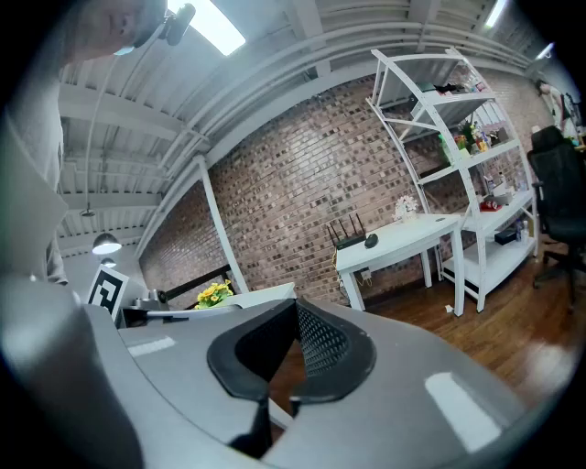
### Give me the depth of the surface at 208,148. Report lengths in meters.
1.682

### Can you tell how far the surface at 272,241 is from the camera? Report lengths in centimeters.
152.2

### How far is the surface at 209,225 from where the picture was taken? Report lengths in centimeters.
184.1

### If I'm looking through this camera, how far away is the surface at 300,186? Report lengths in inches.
53.4

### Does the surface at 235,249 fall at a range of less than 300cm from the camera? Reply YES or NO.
YES

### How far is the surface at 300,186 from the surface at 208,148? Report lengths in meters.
1.587

